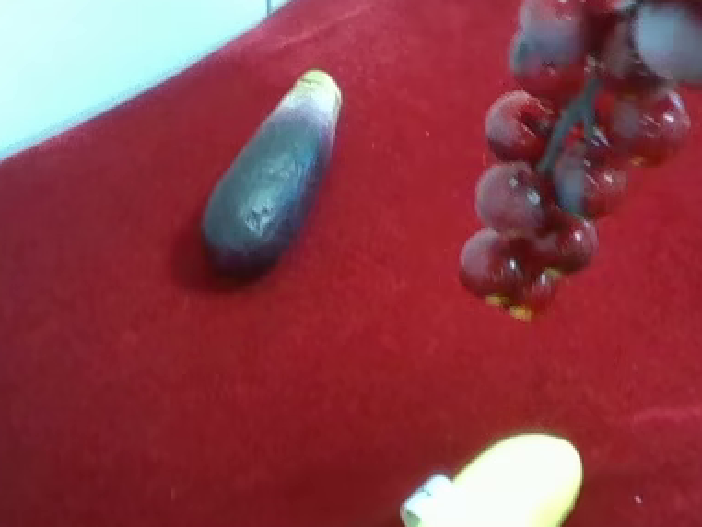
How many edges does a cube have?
A cube has twelve edges.
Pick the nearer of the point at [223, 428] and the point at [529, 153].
The point at [529, 153], it seems.
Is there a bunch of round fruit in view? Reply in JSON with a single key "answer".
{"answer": "yes"}
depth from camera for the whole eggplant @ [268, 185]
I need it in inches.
Close to 21.1 inches.
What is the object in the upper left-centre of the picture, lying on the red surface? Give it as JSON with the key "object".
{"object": "eggplant"}
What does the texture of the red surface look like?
Soft and velvety, like felt
